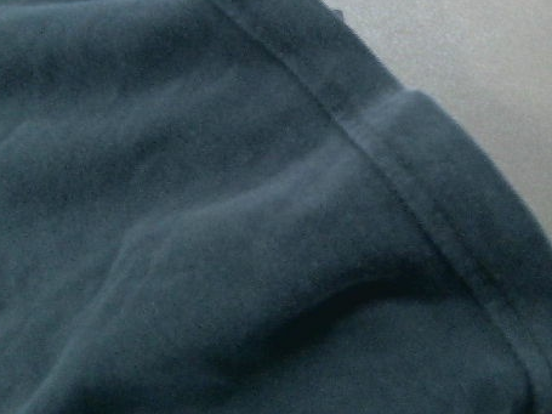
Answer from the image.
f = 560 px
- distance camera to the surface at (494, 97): 16.8 centimetres.
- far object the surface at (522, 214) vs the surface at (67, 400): The surface at (67, 400).
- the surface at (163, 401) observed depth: 15.9 centimetres.
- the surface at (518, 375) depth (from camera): 13.5 centimetres.
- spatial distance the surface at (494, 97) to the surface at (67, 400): 15.4 centimetres.
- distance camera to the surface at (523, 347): 13.7 centimetres.
